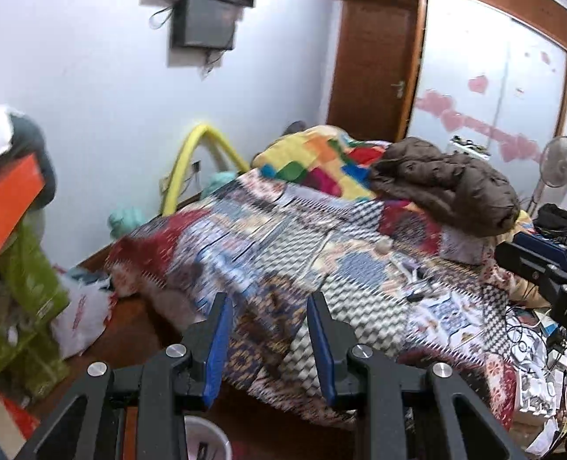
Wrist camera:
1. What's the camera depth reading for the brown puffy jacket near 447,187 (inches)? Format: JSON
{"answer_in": 28.2}
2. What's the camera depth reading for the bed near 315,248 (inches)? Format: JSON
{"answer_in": 25.6}
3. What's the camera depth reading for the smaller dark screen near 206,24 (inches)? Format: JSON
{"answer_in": 39.3}
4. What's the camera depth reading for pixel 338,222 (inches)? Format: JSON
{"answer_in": 30.1}
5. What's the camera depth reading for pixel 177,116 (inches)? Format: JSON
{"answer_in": 48.3}
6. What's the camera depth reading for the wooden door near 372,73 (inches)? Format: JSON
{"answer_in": 98.2}
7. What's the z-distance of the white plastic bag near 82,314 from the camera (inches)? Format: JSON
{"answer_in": 28.2}
